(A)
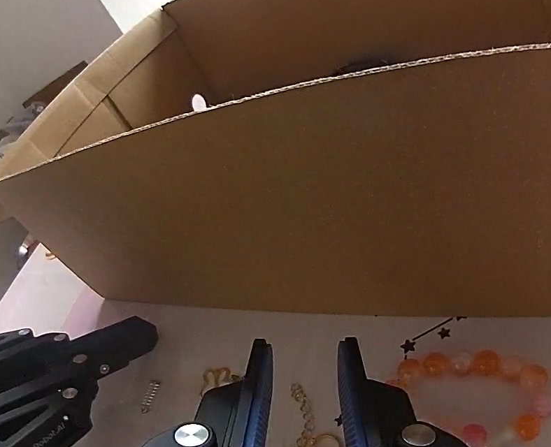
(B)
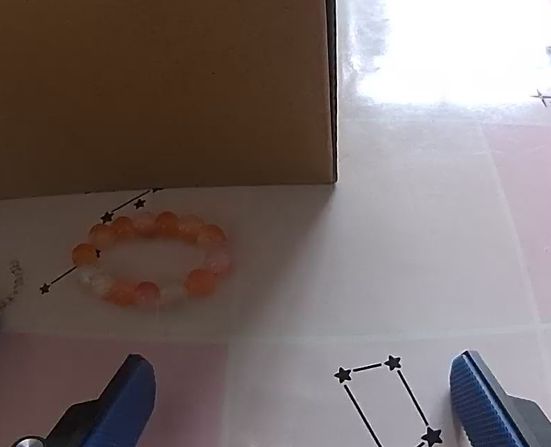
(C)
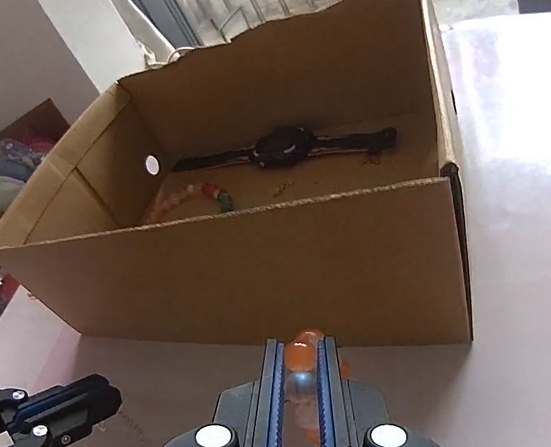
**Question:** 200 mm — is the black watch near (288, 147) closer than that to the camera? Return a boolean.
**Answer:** false

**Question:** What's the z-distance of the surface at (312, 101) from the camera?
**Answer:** approximately 363 mm

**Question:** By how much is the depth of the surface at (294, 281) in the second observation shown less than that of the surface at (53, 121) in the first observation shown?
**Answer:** 70 mm

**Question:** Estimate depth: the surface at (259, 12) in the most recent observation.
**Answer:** approximately 2138 mm

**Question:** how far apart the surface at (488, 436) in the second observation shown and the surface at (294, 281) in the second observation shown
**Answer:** approximately 81 mm

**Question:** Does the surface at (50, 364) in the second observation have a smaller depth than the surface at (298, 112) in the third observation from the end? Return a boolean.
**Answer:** false

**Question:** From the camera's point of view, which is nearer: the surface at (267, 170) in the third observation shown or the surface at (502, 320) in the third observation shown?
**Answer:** the surface at (502, 320) in the third observation shown

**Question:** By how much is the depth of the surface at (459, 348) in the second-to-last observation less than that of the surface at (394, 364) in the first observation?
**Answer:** 21 mm

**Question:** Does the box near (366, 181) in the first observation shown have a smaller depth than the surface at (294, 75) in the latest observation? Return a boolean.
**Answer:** true

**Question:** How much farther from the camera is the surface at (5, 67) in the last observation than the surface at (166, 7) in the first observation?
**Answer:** 724 mm

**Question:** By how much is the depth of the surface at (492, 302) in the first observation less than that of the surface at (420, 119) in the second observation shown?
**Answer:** 50 mm

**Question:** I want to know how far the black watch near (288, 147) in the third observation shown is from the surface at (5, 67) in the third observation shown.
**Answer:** approximately 1105 mm

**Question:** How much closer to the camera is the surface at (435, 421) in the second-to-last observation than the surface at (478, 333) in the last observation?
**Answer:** 98 mm

